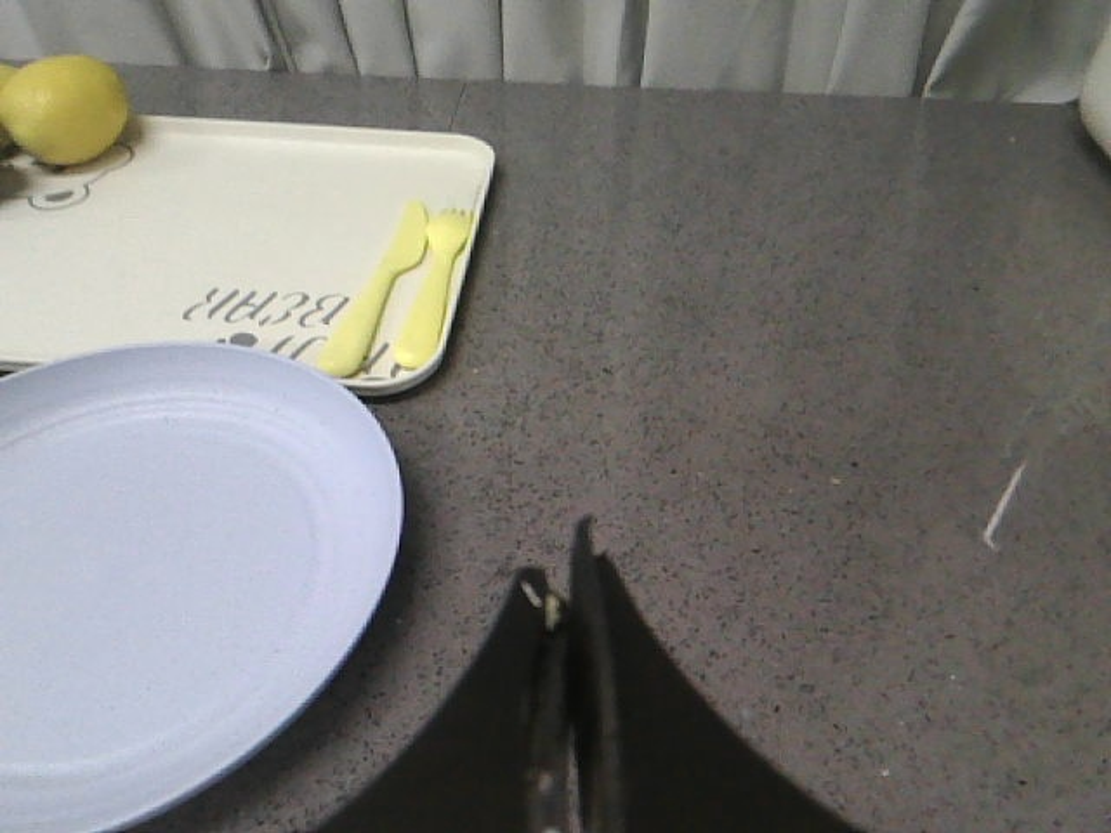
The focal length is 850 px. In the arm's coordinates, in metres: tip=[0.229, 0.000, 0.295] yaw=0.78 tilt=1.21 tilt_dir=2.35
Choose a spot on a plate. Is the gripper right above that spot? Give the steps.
Plate: at (202, 493)
Where the gripper would land: below the image
Error right in the image ≈ -0.157 m
Error up in the image ≈ 0.184 m
Image right, in the arm's axes = (cos(yaw), sin(yaw)) = (cos(0.78), sin(0.78)) = (0.711, 0.703)
Image up, in the arm's axes = (-sin(yaw), cos(yaw)) = (-0.703, 0.711)
Move = error right * image right + error up * image up = -0.157 * (0.711, 0.703) + 0.184 * (-0.703, 0.711) = (-0.241, 0.020) m
Target = tip + move = (0.229, 0.000) + (-0.241, 0.020) = (-0.012, 0.020) m
Distance to move = sqrt((-0.241)^2 + 0.020^2) = 0.242 m
Lined up (within 0.02 m)? 0.242 >= 0.02, so no
